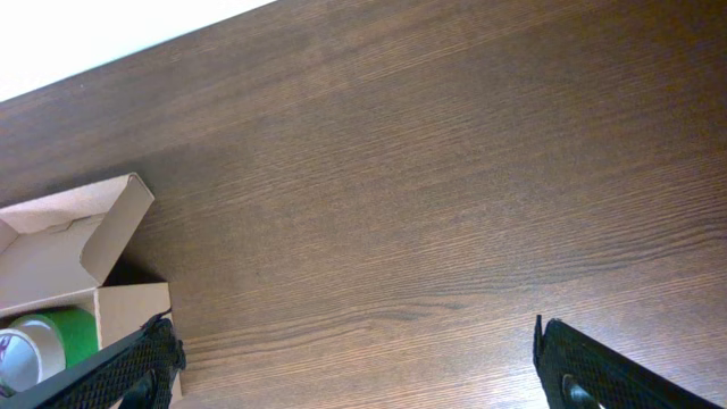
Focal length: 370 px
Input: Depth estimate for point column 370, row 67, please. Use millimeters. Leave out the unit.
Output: 442
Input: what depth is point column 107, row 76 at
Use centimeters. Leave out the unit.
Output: 50.1
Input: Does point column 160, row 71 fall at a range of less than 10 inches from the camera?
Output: no
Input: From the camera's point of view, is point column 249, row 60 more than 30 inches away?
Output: no
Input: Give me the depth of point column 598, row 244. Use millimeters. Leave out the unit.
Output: 375
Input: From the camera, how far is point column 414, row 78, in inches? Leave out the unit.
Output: 17.0
